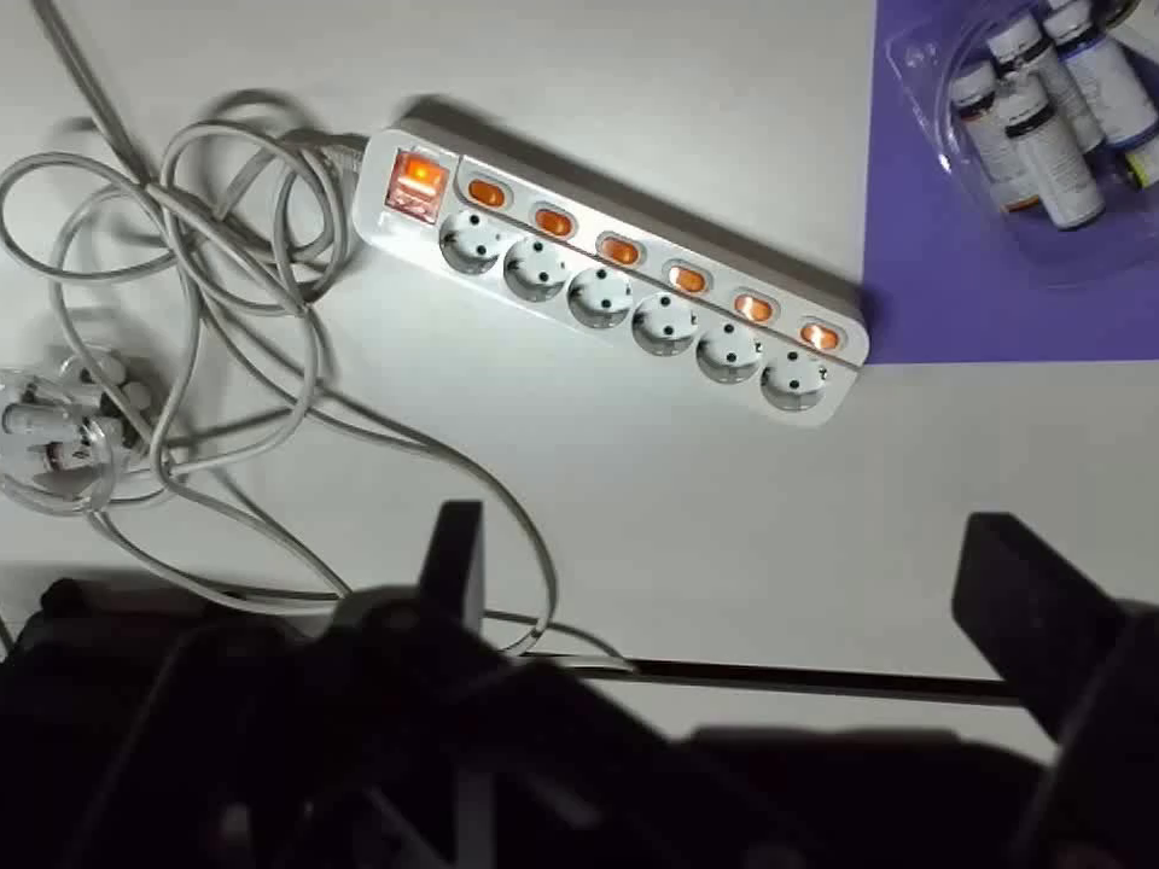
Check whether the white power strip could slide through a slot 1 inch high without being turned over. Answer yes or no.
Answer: No.
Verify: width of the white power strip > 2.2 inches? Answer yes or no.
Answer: Yes.
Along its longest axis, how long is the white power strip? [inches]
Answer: 12.4
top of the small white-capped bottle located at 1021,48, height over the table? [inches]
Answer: 1.5
